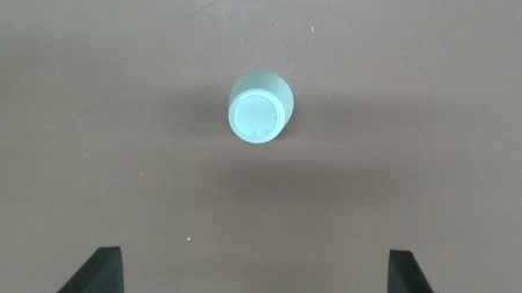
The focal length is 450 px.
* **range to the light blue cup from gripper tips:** 28.8 cm.
